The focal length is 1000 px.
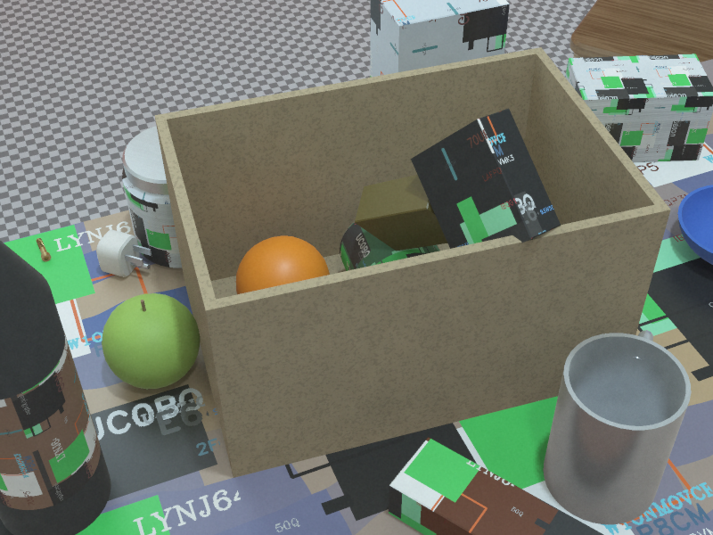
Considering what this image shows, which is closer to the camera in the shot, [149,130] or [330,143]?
[330,143]

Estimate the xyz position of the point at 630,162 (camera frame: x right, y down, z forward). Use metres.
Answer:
(0.184, -0.070, 0.673)

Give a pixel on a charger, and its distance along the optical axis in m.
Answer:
(120, 253), 0.818 m

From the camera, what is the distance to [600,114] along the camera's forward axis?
35.54 inches

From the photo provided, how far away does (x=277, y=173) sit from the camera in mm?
775

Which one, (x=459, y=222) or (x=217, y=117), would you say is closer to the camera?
(x=459, y=222)

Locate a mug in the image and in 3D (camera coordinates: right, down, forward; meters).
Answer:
(602,450), at (0.151, 0.113, 0.617)

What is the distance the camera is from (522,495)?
0.645 metres

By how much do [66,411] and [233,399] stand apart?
10.3 centimetres

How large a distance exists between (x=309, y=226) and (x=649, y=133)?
1.098 feet

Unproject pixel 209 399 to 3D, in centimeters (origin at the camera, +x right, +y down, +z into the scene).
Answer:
(-10.9, 9.9, 74.7)

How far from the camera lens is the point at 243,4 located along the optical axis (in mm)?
2985

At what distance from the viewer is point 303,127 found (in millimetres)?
752

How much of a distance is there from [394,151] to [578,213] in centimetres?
15.2

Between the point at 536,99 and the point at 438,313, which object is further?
the point at 536,99

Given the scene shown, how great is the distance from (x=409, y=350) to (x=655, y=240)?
0.176 m

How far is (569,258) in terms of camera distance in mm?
642

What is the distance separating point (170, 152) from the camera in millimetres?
685

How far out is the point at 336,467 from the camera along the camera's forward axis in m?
0.703
